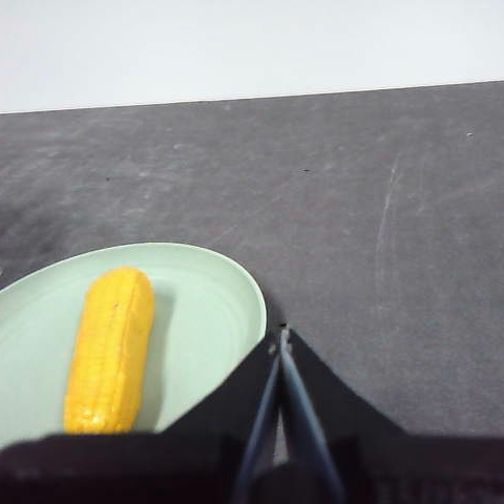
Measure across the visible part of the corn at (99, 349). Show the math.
Real span ≈ 3.8 cm
Opposite edges: (74, 346), (145, 356)
Span in the image = √((145 − 74)² + (356 − 346)²) = 72 px
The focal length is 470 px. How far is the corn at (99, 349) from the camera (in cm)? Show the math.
Depth = focal length × real span / span in the image = 470 × 3.8 / 72 = 24.8 cm
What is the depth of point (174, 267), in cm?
35.6
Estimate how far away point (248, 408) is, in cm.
8.7
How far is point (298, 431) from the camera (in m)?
0.10
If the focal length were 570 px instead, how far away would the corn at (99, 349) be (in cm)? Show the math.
Depth = focal length × real span / span in the image = 570 × 3.8 / 72 = 30.1 cm
